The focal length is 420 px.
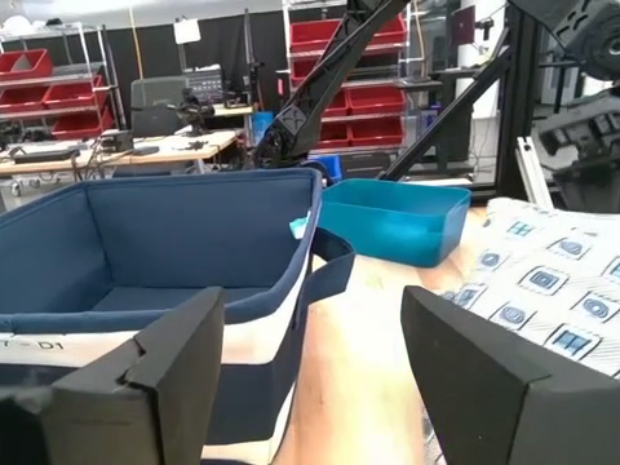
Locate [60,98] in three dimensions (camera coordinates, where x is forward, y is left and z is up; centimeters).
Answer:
(346.6, 219.3, 117.4)

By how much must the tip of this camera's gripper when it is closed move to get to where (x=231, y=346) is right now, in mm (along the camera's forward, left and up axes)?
(82, 37, -33)

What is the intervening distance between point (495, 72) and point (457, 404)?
0.644 meters

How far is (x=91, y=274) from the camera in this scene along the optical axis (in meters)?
0.409

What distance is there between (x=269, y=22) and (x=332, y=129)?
1089 mm

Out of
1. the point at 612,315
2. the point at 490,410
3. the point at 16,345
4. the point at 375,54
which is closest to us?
the point at 490,410

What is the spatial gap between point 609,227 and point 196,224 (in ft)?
1.151

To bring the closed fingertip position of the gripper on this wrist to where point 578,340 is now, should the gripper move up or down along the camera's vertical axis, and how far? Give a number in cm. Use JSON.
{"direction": "down", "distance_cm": 4.6}

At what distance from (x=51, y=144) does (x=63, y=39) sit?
2.153 meters

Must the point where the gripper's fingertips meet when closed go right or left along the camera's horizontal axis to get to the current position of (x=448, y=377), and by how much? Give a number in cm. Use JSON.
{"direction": "right", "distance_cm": 2.7}

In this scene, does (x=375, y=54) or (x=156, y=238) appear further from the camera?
(x=375, y=54)

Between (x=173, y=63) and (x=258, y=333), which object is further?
(x=173, y=63)

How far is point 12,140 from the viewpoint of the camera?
2353 millimetres

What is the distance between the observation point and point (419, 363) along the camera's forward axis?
0.318 ft

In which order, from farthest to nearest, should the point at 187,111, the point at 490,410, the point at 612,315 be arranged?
the point at 187,111, the point at 612,315, the point at 490,410

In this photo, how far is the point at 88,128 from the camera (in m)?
3.566

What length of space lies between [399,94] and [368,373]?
3578 mm

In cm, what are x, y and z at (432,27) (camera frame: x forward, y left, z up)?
(362.8, -101.8, 172.6)

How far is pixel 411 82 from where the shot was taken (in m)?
3.576

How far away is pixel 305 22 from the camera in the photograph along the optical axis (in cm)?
360.0

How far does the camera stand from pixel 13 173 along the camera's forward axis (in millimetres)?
1764

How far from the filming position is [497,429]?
0.230 ft

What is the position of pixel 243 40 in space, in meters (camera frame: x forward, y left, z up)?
(3.745, 0.609, 1.735)

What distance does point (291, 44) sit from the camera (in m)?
3.598

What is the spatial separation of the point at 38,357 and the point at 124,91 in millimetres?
4386

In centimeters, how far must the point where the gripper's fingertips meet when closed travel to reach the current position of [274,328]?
9.2

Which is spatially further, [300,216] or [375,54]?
[375,54]
